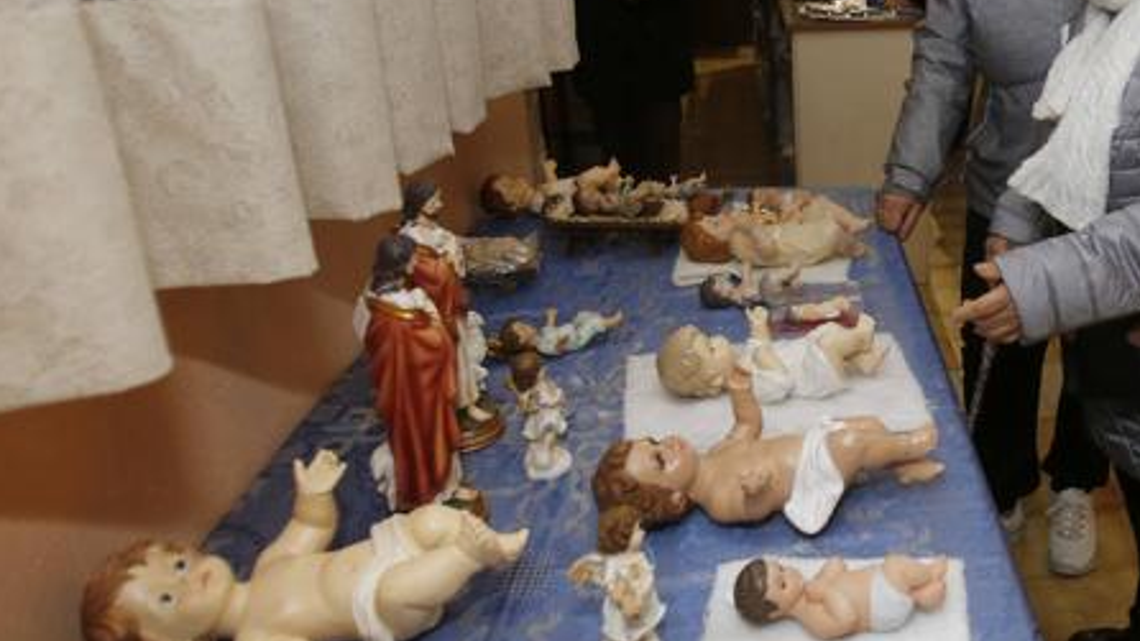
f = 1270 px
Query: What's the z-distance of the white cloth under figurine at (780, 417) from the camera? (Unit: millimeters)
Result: 1625
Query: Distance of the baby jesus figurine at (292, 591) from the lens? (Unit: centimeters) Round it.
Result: 127
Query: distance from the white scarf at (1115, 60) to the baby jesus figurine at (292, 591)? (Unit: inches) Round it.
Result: 42
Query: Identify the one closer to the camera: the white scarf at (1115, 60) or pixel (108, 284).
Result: pixel (108, 284)
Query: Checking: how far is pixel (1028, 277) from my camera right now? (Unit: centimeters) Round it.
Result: 148
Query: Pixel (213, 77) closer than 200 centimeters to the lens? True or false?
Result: True.
